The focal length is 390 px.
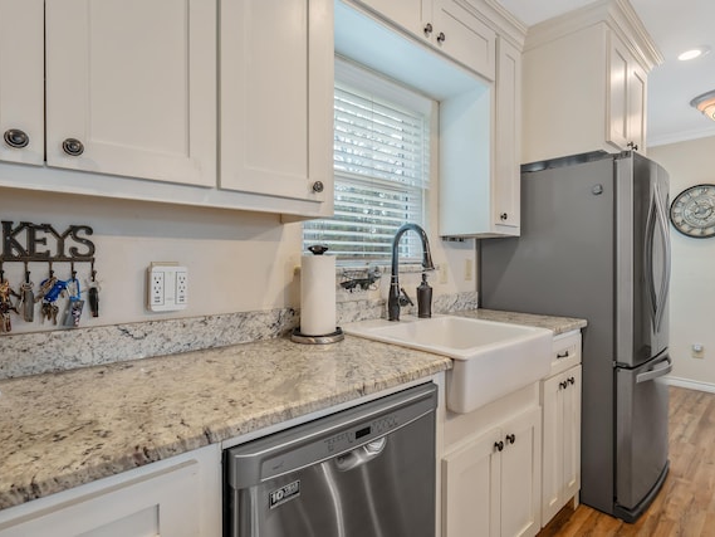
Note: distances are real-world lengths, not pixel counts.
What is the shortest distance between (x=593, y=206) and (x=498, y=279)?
25.3 inches

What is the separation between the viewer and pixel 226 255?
133 cm

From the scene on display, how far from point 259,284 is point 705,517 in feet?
7.72

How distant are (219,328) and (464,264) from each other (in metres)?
1.49

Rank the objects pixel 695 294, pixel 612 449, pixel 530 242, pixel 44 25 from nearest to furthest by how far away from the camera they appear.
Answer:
pixel 44 25 < pixel 612 449 < pixel 530 242 < pixel 695 294

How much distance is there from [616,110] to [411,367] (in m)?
1.91

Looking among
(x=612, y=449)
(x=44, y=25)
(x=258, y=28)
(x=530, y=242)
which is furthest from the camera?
(x=530, y=242)

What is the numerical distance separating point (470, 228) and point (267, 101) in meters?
1.27

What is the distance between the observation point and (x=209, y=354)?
3.92ft

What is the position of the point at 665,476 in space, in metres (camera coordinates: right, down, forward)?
(1.76, 1.18, 2.12)

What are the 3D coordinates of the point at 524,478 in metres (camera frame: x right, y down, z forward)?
(0.65, 0.82, 1.47)

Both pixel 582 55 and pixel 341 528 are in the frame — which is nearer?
pixel 341 528

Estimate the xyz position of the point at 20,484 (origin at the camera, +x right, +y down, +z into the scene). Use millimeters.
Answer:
(-444, 286, 530)

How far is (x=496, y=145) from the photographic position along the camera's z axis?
1.97 metres

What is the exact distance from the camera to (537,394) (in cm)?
157

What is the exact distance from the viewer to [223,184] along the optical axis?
1.02 m

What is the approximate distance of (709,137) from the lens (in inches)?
135

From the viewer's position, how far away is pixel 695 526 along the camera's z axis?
172 centimetres

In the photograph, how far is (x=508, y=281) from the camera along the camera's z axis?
2.22m

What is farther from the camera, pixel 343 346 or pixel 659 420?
pixel 659 420

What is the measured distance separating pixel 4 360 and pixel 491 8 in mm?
2276

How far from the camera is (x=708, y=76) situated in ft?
8.28

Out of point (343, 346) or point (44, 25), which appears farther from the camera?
point (343, 346)
